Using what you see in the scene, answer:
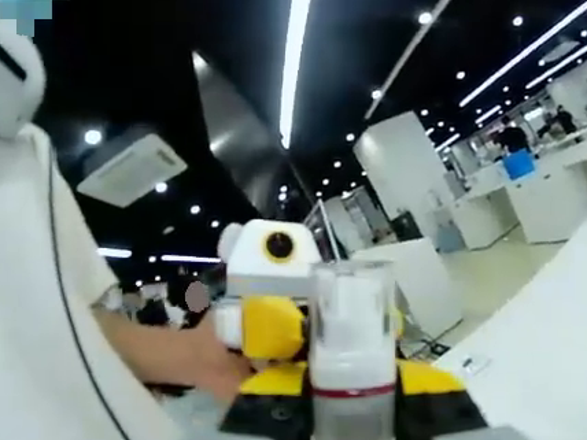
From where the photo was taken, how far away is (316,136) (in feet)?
14.588

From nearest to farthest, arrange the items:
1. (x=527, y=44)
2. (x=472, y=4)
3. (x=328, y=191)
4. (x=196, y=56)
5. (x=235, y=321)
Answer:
(x=235, y=321) → (x=196, y=56) → (x=472, y=4) → (x=527, y=44) → (x=328, y=191)

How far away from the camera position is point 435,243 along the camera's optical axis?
4.014 m

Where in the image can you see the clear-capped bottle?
[351,391]

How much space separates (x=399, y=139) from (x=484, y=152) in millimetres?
1617

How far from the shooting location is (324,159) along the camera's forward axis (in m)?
5.376

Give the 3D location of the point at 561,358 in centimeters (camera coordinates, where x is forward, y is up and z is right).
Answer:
(25.1, -21.1, 39.4)

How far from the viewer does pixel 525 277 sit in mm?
1723

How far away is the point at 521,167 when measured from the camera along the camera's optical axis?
215.0 cm

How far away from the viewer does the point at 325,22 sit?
86.15 inches

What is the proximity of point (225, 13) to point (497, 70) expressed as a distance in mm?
4559

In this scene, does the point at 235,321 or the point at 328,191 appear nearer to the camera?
the point at 235,321

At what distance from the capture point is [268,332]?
0.356 ft

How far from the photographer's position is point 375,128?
14.636 ft

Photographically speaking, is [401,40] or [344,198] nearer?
[401,40]

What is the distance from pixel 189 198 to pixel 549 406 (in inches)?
183.56

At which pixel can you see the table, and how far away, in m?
[571,365], 0.222 m

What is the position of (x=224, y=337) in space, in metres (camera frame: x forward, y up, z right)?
(0.164, -0.071, -0.046)

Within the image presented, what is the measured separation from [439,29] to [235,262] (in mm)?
3797
